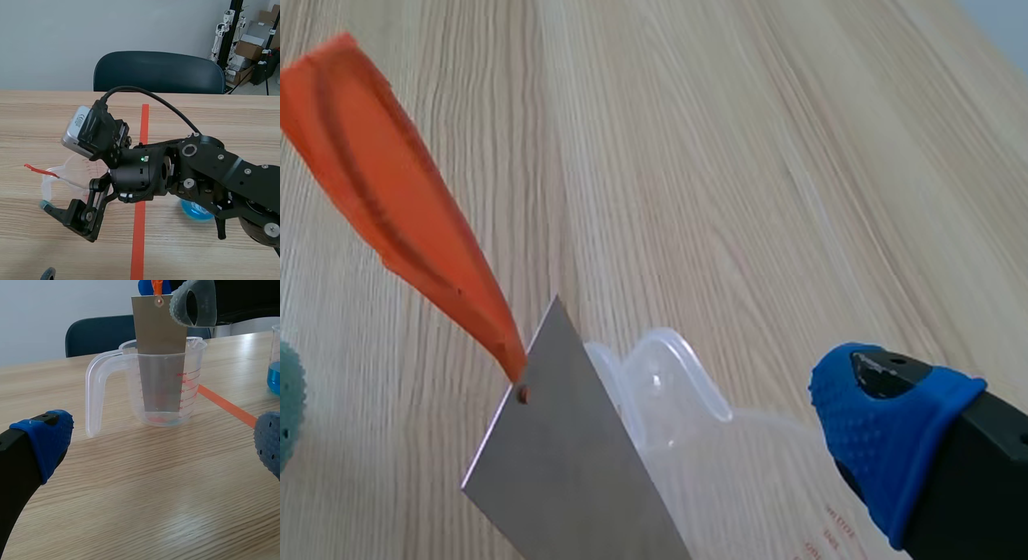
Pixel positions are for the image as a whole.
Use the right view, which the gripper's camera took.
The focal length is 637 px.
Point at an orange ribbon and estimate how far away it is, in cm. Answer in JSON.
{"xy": [400, 207], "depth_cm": 9.2}
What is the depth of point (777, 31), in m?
0.492
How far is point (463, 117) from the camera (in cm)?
37.7
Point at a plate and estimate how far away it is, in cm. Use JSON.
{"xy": [595, 531], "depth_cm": 14.5}
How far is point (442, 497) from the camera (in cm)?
23.9
